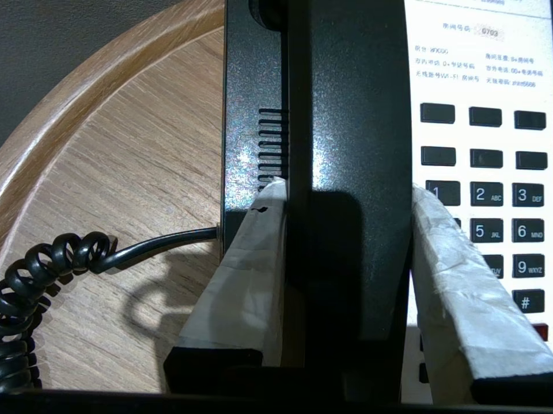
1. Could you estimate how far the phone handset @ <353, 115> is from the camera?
About 97 mm.
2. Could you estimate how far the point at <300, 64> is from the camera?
About 102 mm.
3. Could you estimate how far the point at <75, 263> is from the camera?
About 163 mm.
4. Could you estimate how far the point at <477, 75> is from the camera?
About 144 mm.
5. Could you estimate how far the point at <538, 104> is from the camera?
About 143 mm.
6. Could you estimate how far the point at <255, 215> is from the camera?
About 96 mm.
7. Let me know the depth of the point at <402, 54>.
About 101 mm.
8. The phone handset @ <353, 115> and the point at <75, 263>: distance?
About 132 mm.
